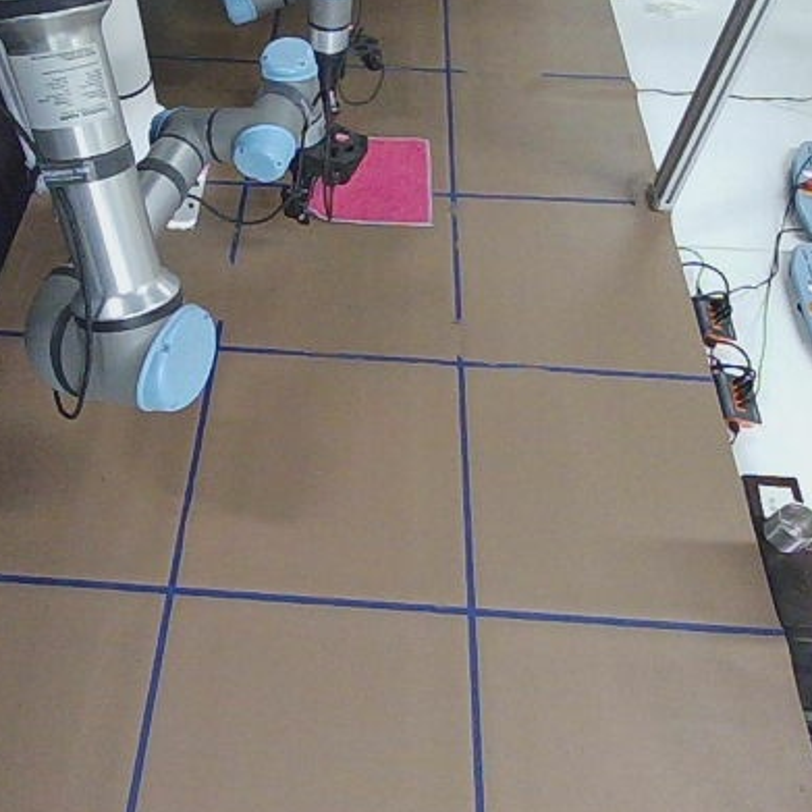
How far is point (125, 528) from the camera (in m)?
1.073
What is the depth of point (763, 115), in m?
1.773
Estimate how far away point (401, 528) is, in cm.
107.4
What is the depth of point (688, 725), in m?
0.929
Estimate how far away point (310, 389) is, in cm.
121.1
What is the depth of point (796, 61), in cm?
190.7
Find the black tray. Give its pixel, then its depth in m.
(798, 590), 1.061 m
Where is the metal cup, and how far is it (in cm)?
(794, 526), 109.4 cm
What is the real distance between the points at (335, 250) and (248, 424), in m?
0.393
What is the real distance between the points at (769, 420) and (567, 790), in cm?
74.6
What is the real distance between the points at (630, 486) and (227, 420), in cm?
60.2
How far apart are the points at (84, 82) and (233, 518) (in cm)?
62.6
